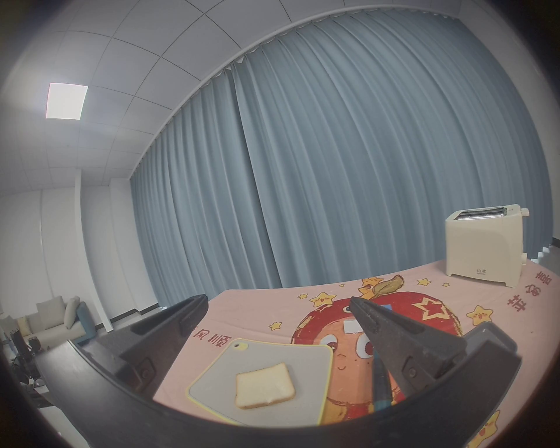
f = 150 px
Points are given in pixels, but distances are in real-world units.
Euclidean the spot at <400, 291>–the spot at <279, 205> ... 0.916 m
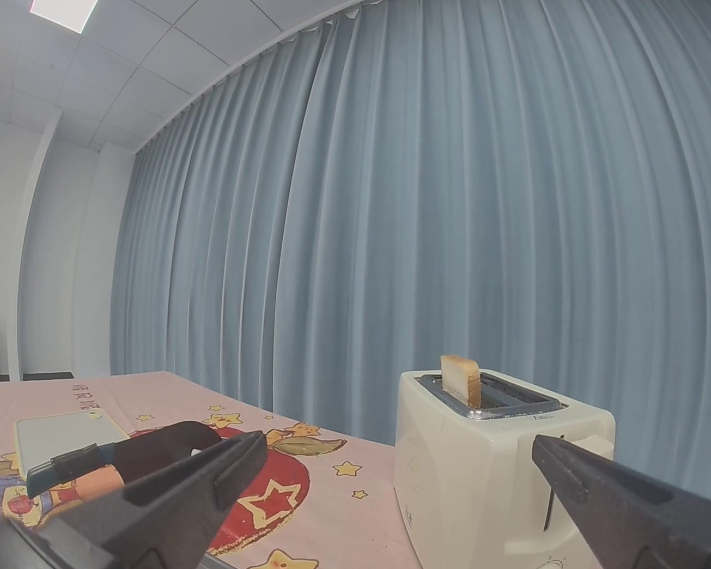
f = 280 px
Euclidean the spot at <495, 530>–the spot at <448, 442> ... 0.067 m
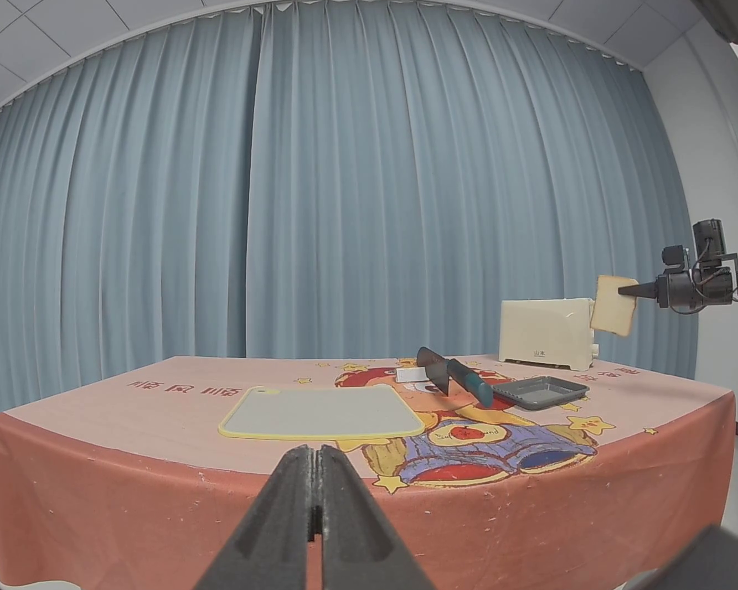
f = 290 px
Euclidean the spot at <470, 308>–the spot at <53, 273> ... 2.308 m
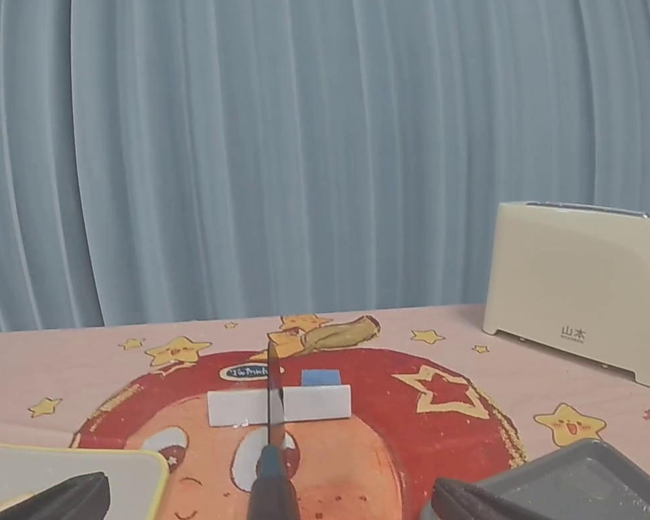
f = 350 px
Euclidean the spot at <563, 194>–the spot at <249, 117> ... 0.995 m
